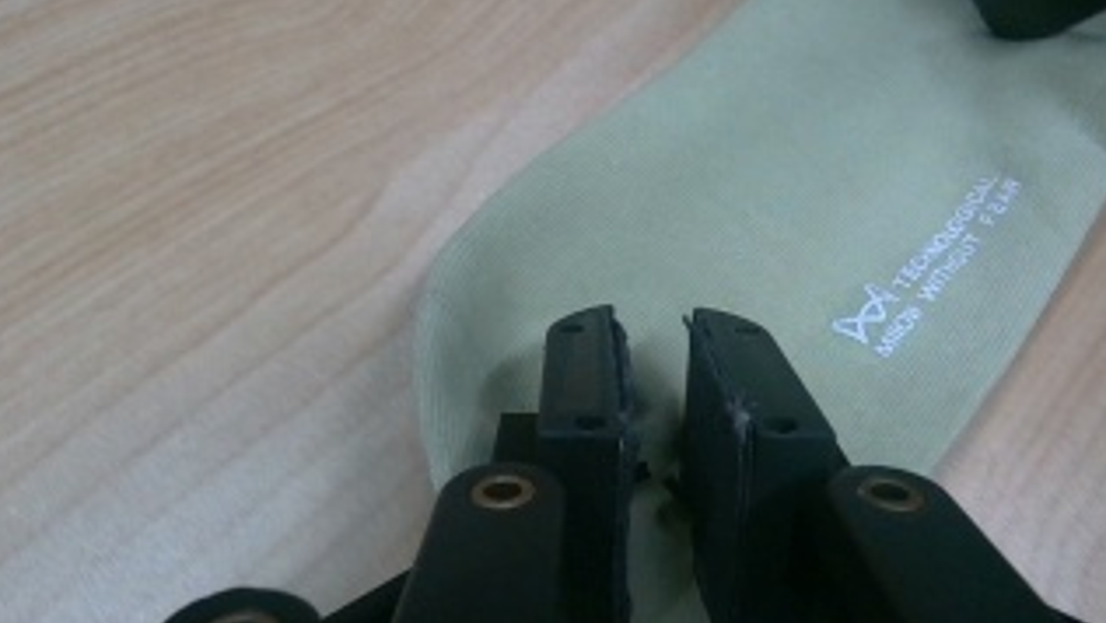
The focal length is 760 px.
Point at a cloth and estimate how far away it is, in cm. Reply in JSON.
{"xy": [845, 183], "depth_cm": 12.1}
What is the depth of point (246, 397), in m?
0.112
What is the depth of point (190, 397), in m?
0.111
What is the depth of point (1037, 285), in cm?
11.9
